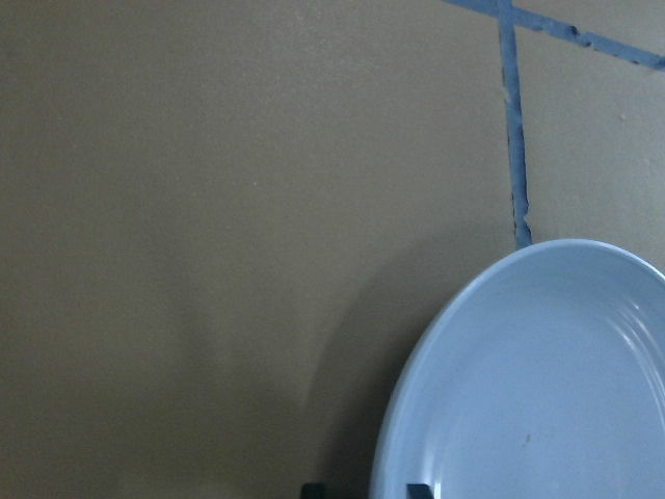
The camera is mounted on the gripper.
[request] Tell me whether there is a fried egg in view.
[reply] No, there is no fried egg in view.
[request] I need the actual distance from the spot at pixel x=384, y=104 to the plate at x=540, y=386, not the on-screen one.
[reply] about 15.0 cm
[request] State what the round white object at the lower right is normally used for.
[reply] It looks like a plate or shallow dish, which is normally used for holding or serving food.
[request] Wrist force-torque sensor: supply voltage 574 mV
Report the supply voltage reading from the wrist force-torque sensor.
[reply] The supply voltage reading is 574 mV.
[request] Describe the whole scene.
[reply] A white, round-edged dish sits at the lower right on a plain brownish surface, partly cut off by the edge of the photo. Blue lines with ragged edges cross the surface at the upper right. Small dark tips, probably part of the gripper, show at the bottom edge.
